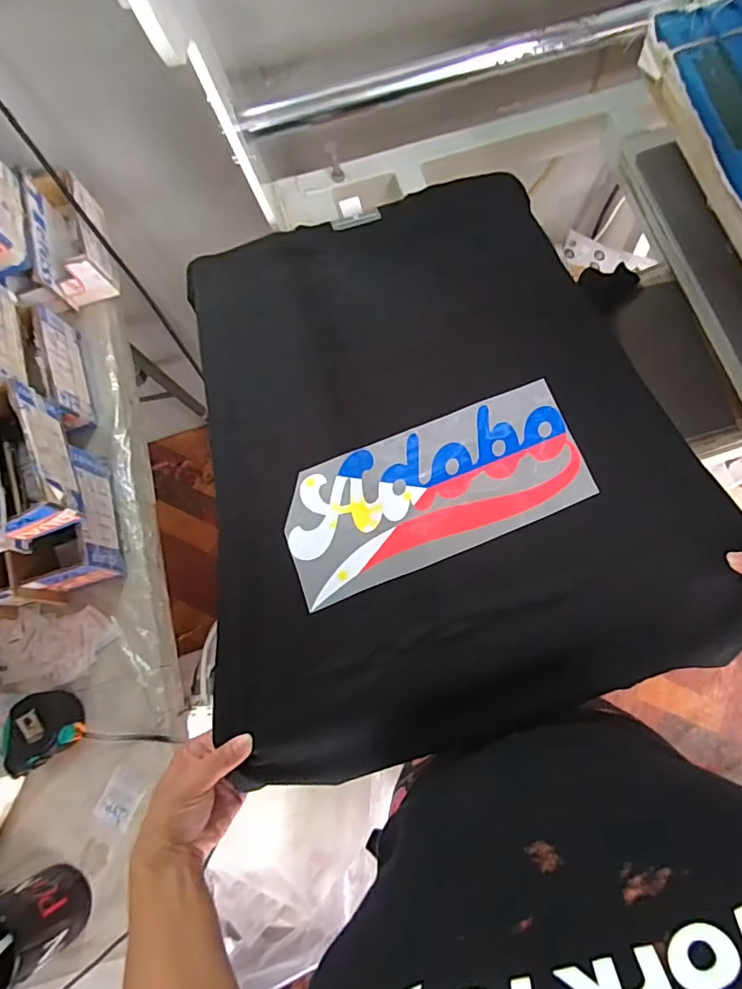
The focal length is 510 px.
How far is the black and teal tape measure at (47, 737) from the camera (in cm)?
57.6
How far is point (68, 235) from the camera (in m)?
0.676
